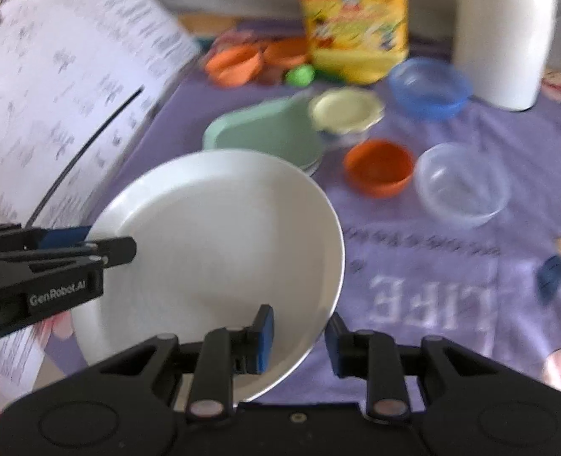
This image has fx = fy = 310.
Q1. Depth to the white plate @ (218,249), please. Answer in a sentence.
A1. I'd say 7.6 in.

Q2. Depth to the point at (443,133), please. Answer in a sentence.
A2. I'd say 13.3 in.

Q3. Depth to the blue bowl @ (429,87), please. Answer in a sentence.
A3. I'd say 15.2 in.

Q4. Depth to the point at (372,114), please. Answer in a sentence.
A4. I'd say 14.6 in.

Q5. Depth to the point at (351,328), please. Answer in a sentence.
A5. I'd say 9.5 in.

